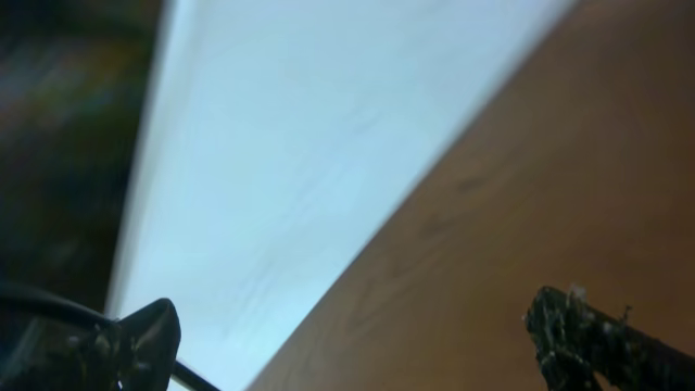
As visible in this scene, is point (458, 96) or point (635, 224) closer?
point (635, 224)

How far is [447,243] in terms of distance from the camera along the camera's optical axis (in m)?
0.44

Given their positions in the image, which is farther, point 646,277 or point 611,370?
point 646,277

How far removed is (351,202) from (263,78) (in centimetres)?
24.4

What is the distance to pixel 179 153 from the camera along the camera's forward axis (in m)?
0.47

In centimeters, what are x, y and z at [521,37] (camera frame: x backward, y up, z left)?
(-42.1, 18.9, -21.4)

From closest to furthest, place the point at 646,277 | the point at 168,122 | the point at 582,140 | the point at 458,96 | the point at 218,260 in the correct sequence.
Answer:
the point at 646,277
the point at 582,140
the point at 168,122
the point at 458,96
the point at 218,260

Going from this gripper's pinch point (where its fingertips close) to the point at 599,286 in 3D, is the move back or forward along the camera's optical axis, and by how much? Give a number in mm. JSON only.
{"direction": "forward", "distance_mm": 189}

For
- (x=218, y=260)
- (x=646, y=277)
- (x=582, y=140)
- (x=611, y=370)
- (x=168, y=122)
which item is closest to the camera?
(x=611, y=370)

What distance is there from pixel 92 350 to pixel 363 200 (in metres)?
0.52

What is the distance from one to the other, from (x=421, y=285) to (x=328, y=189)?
200 mm

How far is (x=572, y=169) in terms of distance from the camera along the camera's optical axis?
12.85 inches

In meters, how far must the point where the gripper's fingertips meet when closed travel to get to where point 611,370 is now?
0.06

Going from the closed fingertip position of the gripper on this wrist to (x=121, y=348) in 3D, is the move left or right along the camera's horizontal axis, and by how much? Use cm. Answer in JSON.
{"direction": "left", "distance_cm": 4.7}

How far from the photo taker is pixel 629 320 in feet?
0.85

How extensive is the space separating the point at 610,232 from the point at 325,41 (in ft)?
1.10

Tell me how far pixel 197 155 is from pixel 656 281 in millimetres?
495

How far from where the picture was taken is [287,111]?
1.486 ft

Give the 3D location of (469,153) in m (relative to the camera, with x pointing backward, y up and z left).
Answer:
(-0.448, 0.051, -0.160)

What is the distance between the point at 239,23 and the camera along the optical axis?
37.6 centimetres

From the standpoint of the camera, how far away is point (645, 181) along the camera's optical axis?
273 millimetres

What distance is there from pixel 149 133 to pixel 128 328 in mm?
438

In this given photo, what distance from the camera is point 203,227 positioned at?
0.57m

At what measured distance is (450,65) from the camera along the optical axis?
0.44 m

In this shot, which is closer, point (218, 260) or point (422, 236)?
point (422, 236)

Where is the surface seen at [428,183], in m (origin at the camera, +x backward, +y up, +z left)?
(-0.505, 0.016, -0.120)

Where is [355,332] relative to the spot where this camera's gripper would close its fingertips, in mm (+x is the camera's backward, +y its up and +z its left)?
(-473, -189, -18)
